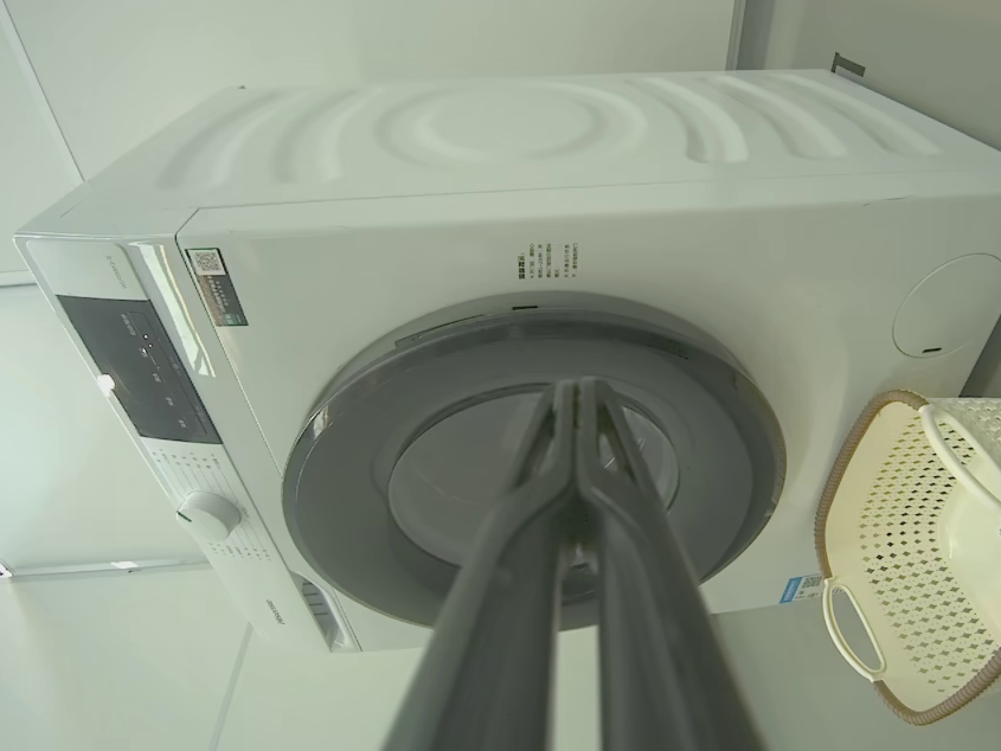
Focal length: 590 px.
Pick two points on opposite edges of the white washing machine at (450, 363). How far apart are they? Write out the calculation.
Real size ≈ 75.1 cm
Endpoints: (98, 376), (982, 344)
Size in pixels = √((982 − 98)² + (376 − 344)²) = 885 px
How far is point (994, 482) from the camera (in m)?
0.42
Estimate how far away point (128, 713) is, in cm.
118.5
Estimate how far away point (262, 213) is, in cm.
41.0
